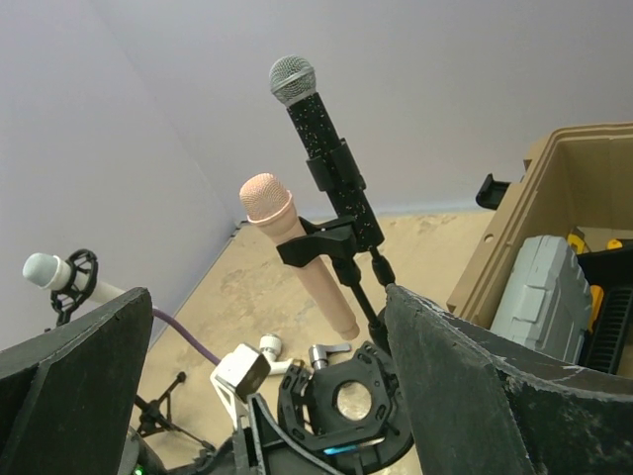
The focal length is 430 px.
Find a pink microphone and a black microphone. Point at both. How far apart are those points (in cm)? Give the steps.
Pink microphone: at (265, 195), depth ≈ 40.7 cm
Black microphone: at (332, 165), depth ≈ 46.2 cm
Offset in the image plane ≈ 8.1 cm
Depth offset = 46.2 − 40.7 = 5.5 cm
Straight-line distance = √(offset in the image plane² + depth offset²) = √(8.1² + 5.5²) = 9.8 cm
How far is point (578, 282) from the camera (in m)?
0.468
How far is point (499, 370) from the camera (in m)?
0.078
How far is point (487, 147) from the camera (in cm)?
72.5
